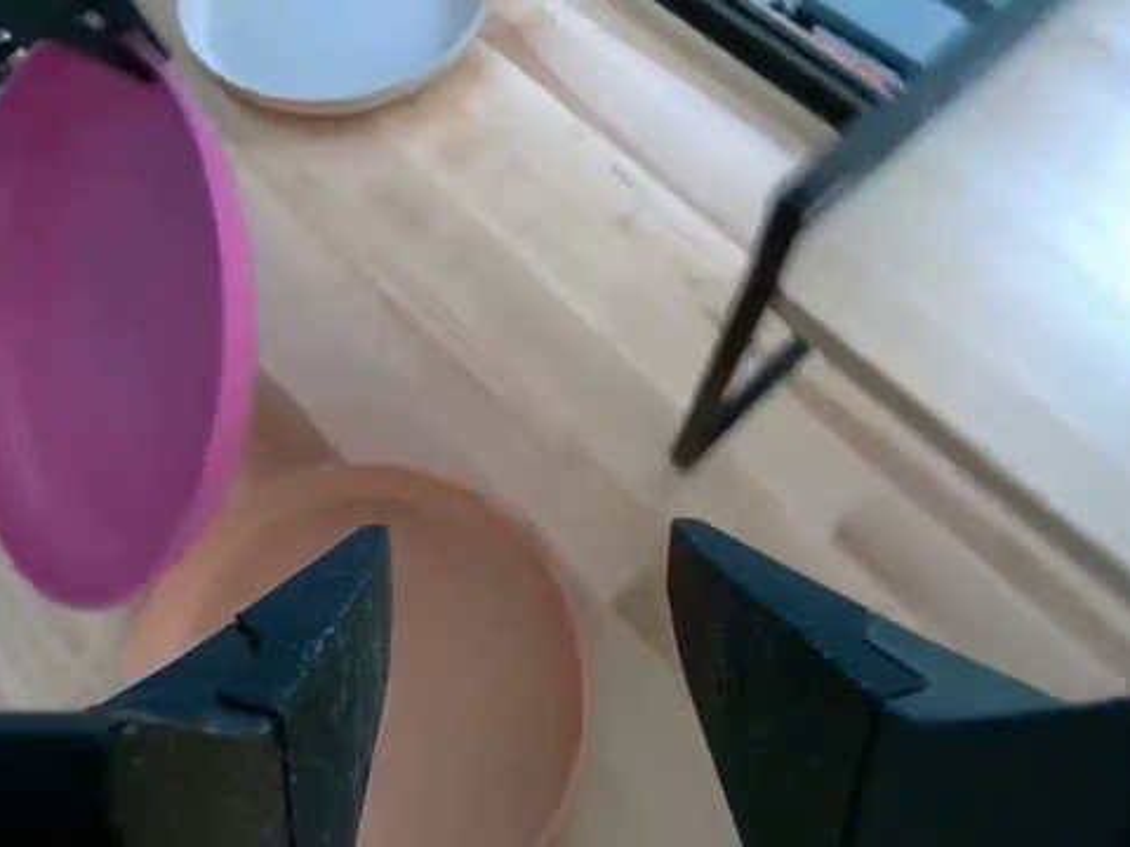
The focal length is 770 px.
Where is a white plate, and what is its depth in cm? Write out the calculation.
Location: (323, 57)
Endpoints: (198, 56), (457, 56)
Apparent size = 457 - 198 = 259 px
True size ≈ 15.3 cm
Distance from the camera = focal length * true size / apparent size = 770 * 15.3 / 259 = 45.5 cm
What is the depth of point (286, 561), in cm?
34.1
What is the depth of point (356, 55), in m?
0.45
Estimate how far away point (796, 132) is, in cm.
41.8
